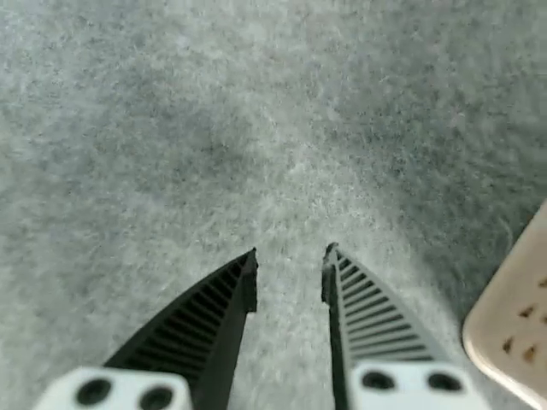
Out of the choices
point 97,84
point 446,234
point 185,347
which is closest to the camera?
point 185,347

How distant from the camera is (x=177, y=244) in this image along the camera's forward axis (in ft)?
0.643

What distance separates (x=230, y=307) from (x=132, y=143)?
0.426 ft

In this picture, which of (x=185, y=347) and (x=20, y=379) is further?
(x=20, y=379)

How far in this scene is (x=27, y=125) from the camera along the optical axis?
20.8 cm

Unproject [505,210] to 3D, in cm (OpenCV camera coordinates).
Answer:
(11.3, 0.3, 18.8)

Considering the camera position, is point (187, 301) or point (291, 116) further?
point (291, 116)

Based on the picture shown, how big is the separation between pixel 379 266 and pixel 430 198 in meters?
0.042

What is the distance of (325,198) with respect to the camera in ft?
0.637

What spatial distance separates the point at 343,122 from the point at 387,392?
0.489 feet

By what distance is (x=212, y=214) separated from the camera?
197 mm

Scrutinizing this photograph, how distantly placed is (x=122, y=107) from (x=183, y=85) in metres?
0.034

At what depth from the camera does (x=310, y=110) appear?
200 mm

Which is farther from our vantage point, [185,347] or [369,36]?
[369,36]

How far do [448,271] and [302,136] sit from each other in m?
0.097

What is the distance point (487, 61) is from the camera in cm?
19.8

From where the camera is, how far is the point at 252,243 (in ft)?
0.635

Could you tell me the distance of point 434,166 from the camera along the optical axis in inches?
7.60

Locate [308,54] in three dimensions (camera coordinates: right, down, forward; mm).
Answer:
(19, -79, 204)

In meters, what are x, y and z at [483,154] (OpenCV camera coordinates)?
(0.104, -0.025, 0.192)

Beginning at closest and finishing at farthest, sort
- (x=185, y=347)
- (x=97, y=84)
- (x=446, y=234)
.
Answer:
(x=185, y=347)
(x=446, y=234)
(x=97, y=84)

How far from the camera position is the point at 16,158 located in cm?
20.6

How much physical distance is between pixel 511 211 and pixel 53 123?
0.785 feet
